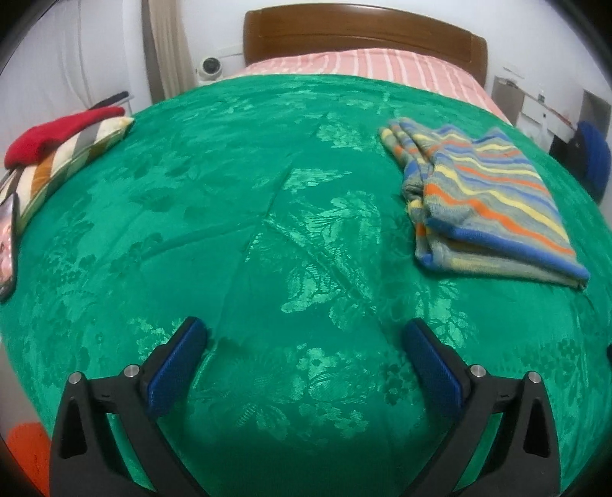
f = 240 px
**Are the camera and the green bedspread near <236, 229> less than 100 millimetres apart?**
no

**Camera distance of the folded striped garment near <485, 195>? Give it in mm. Use a full sentence.**
Measured from the camera, the folded striped garment near <485, 195> is 131 millimetres away.

**Need depth of the surface at <360, 311> from the camera. Give it in mm. Use a full sentence.**
Measured from the camera, the surface at <360, 311> is 105 millimetres away.

**What margin of depth does the surface at <273, 224> have over the surface at <282, 296>? Give it in mm. Use a full sentence.**
The distance from the camera to the surface at <273, 224> exceeds that to the surface at <282, 296> by 35 millimetres.

**Depth-wise, the surface at <238, 55> or the surface at <405, 335>: which comes first? Use a full sentence.**
Between the surface at <238, 55> and the surface at <405, 335>, the one more in the foreground is the surface at <405, 335>.

**What's the distance between the folded striped garment near <485, 195> and the green bedspread near <236, 229>? Give it in mm. Reply in plain English.**
Straight-line distance, the folded striped garment near <485, 195> to the green bedspread near <236, 229>: 178 millimetres.

**What is the depth value of the surface at <161, 422>? Give it in mm. Use a full sentence.**
The distance between the lens and the surface at <161, 422> is 67 millimetres.

